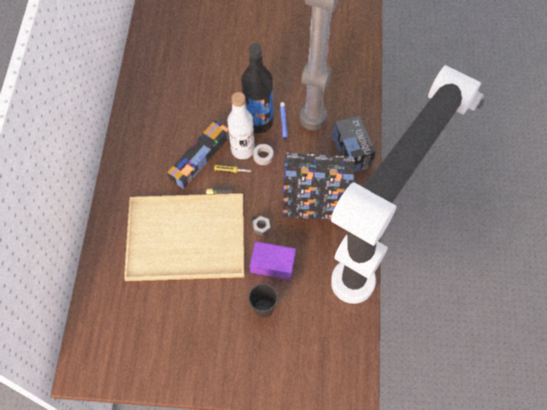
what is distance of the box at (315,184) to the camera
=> Roughly 1.5 metres.
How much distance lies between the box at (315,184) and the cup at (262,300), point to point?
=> Close to 0.3 metres.
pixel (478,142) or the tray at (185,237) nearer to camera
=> The tray at (185,237) is the nearer one.
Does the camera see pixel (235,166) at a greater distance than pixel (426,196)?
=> No.
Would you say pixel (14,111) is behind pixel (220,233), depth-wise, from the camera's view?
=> No.
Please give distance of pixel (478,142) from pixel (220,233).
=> They're about 1.3 metres apart.
